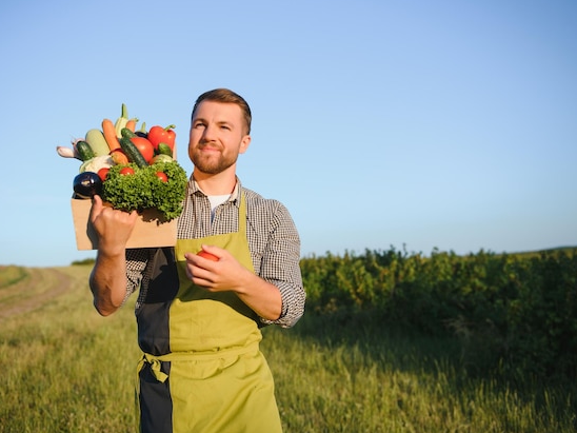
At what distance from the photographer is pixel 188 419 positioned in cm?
232

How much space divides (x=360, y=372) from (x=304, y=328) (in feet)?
13.4

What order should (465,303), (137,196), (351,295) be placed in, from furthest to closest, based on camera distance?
(351,295) > (465,303) > (137,196)

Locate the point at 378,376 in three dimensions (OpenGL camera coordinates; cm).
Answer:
(118, -210, -647)

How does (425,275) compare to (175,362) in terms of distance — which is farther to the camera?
(425,275)

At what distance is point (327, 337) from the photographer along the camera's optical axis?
28.3 ft

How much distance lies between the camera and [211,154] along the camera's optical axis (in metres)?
2.53

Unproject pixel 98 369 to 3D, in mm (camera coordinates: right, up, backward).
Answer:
(-2690, -2163, -7072)

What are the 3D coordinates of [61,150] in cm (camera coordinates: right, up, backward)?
(-123, 36, -272)

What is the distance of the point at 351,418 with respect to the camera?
196 inches

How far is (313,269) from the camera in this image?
47.7ft

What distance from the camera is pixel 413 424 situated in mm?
4825

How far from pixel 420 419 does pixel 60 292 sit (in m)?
27.3

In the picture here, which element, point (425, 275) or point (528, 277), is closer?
point (528, 277)

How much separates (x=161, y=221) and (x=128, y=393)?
172 inches

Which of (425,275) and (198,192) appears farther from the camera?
(425,275)

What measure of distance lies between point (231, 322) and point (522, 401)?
4.13m

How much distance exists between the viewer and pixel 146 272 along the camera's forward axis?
264 cm

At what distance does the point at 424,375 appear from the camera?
6171 millimetres

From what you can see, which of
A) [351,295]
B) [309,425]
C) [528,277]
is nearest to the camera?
[309,425]

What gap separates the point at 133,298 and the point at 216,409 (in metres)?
22.4

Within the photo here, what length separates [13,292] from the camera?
26.4 m

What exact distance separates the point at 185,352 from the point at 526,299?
491 centimetres
